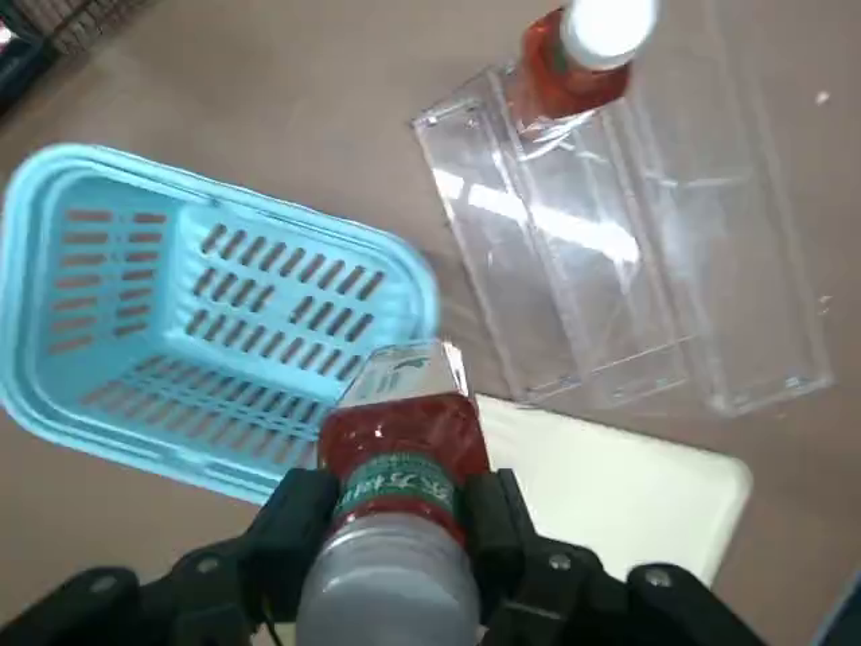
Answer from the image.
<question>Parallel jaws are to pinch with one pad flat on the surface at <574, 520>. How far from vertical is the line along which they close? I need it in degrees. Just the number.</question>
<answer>0</answer>
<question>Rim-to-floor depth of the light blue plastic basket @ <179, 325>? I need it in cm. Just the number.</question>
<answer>18</answer>
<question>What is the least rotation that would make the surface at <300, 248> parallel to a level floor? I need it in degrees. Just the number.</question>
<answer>2</answer>
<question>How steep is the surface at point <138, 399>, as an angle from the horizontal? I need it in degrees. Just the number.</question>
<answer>85</answer>
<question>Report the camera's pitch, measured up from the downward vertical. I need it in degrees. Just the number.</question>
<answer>12</answer>
